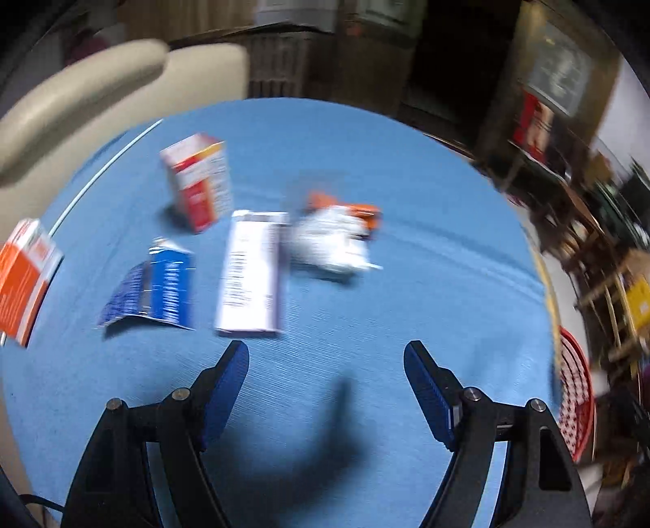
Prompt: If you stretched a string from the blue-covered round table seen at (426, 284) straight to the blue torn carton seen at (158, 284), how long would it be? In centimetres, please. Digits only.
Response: 23.5

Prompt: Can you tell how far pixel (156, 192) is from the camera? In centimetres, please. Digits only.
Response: 26.2

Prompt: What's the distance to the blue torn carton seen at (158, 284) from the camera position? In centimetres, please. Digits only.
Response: 16.5

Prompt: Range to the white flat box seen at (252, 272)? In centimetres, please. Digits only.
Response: 18.8

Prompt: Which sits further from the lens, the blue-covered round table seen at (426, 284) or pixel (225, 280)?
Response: blue-covered round table seen at (426, 284)

